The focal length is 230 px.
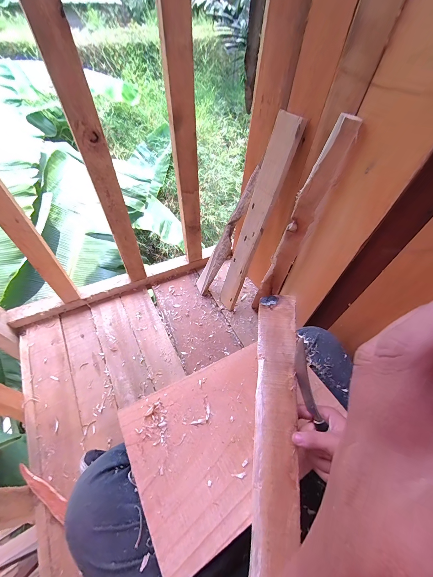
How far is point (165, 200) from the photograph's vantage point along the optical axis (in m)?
2.530

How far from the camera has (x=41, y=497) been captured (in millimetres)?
459

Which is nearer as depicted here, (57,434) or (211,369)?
(211,369)

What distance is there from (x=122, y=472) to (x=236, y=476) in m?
0.161

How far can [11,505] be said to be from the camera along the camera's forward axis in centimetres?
40.9

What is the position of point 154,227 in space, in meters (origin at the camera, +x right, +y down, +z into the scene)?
(-0.423, -0.419, 1.604)

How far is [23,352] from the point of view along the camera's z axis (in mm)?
638

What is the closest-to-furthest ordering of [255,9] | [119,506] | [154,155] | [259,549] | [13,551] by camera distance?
[259,549]
[119,506]
[255,9]
[13,551]
[154,155]

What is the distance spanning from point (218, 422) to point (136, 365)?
351 millimetres

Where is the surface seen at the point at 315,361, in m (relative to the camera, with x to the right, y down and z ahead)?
(0.197, 0.146, 0.466)

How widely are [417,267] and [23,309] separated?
92.9cm

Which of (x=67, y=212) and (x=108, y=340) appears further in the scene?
(x=67, y=212)

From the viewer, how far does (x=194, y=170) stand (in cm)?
59.3

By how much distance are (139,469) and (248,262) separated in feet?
1.582

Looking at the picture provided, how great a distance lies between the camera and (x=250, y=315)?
74.2cm

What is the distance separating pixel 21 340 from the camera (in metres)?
0.657

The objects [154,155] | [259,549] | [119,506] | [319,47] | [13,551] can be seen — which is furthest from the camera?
[154,155]

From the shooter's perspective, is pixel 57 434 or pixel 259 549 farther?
pixel 57 434

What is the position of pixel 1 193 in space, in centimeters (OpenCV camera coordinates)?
(-39.9, -17.7, 43.3)

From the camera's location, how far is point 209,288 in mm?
802

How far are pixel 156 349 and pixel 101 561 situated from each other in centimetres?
41.4

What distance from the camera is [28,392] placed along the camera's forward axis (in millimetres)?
569

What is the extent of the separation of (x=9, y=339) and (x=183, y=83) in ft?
2.440
